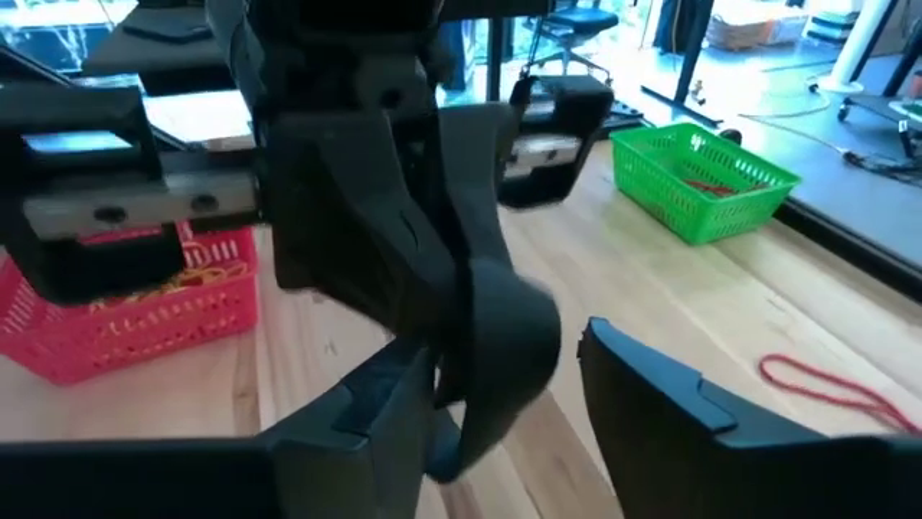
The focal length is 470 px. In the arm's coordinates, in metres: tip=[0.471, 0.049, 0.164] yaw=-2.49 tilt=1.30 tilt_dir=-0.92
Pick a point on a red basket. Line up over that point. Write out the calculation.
Red basket: at (72, 343)
Spot straight below the gripper: (514, 340)
Offset right in the image ≈ -0.253 m
Offset up in the image ≈ 0.119 m
Image right, in the arm's axes = (cos(yaw), sin(yaw)) = (cos(-2.49), sin(-2.49)) = (-0.795, -0.606)
Image up, in the arm's axes = (-sin(yaw), cos(yaw)) = (0.606, -0.795)
Move = offset right × image right + offset up × image up = -0.253 × (-0.795, -0.606) + 0.119 × (0.606, -0.795) = (0.273, 0.059) m
New position = tip + move = (0.471, 0.049) + (0.273, 0.059) = (0.744, 0.108) m
Distance to move = √(0.273² + 0.059²) = 0.279 m
Lined up to begin with (within 0.02 m)? 0.279 ≥ 0.02, so no
